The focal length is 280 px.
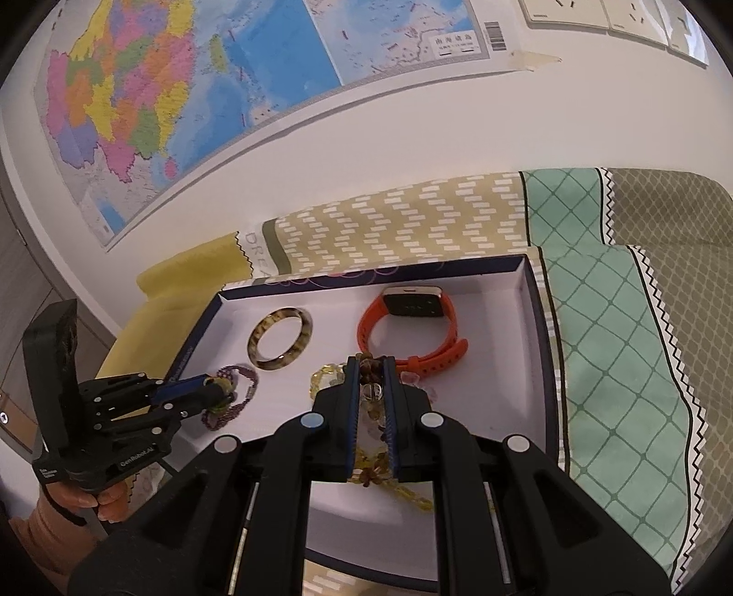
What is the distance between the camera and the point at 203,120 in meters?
0.244

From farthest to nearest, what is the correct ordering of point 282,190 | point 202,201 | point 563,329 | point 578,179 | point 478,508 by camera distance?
point 202,201 > point 282,190 > point 578,179 > point 563,329 > point 478,508

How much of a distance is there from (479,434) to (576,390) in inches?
2.39

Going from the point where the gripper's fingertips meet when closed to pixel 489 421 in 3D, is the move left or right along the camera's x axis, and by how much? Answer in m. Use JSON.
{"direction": "right", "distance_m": 0.063}

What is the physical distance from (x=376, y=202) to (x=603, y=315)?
22.2 cm

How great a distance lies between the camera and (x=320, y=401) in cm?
8.9

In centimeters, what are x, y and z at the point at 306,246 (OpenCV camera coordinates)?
(-7.4, -5.7, 32.1)

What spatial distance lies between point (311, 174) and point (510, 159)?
0.205 meters

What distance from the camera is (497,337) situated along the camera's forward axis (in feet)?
0.536

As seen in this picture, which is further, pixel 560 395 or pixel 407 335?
pixel 407 335

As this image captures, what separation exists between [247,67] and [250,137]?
0.277ft

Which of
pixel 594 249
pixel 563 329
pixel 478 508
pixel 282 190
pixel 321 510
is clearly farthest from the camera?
pixel 282 190

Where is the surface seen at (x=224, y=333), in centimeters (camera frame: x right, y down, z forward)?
(-15.2, 4.1, 26.7)

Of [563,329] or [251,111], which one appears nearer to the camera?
[563,329]

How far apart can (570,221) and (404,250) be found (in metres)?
0.175

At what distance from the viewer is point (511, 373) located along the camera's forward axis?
144 millimetres

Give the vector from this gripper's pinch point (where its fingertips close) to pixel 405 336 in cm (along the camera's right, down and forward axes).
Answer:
(2.4, -0.8, 6.1)

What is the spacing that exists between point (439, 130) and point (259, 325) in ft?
0.798

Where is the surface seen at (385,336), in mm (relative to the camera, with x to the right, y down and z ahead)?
(11, 29, 195)

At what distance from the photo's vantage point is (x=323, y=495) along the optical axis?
0.426ft

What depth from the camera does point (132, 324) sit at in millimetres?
419

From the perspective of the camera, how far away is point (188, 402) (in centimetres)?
16.6

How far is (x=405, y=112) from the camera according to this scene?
0.214 metres

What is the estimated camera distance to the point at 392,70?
0.613 ft

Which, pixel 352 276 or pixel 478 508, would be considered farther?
pixel 352 276

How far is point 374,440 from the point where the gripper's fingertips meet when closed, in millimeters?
42

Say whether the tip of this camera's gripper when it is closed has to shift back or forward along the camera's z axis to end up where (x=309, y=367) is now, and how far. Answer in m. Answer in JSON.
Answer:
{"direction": "forward", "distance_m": 0.071}
